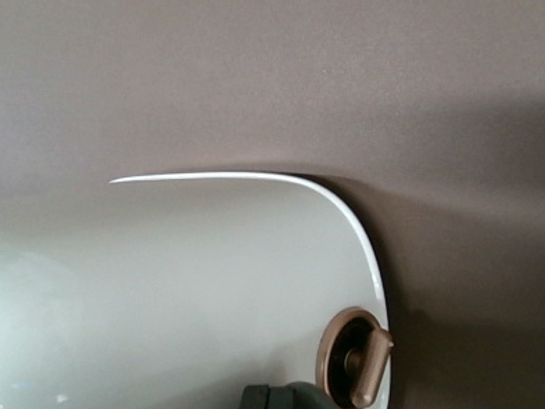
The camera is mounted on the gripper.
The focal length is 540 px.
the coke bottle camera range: Not in view.
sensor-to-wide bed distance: No wide bed in this image.
pixel of the bronze dial: (x=357, y=358)
